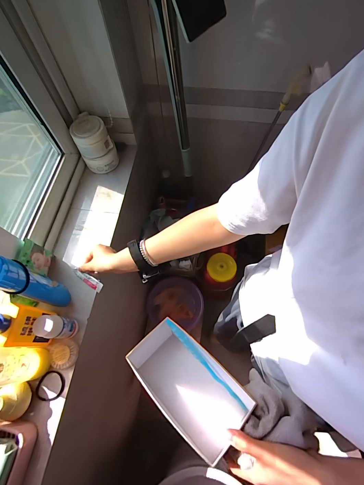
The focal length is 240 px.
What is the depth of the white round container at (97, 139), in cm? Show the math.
Endpoints: (79, 114), (109, 172)
Physical size ≈ 18.0 cm
Size in pixels = √((109 - 79)² + (172 - 114)²) = 65 px
Depth = focal length · physical size / size in pixels = 240 · 18.0 / 65 = 66.5 cm
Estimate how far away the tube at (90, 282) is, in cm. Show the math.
Endpoints: (74, 269), (101, 289)
Physical size ≈ 7.8 cm
Size in pixels = √((101 - 74)² + (289 - 269)²) = 34 px
Depth = focal length · physical size / size in pixels = 240 · 7.8 / 34 = 55.1 cm
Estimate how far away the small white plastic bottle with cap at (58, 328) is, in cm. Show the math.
Endpoints: (32, 326), (78, 328)
Physical size ≈ 9.2 cm
Size in pixels = √((78 - 32)² + (328 - 326)²) = 46 px
Depth = focal length · physical size / size in pixels = 240 · 9.2 / 46 = 48.0 cm
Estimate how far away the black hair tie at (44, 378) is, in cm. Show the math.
Endpoints: (50, 370), (50, 402)
Physical size ≈ 6.4 cm
Size in pixels = 402 - 370 = 32 px
Depth = focal length · physical size / size in pixels = 240 · 6.4 / 32 = 48.0 cm
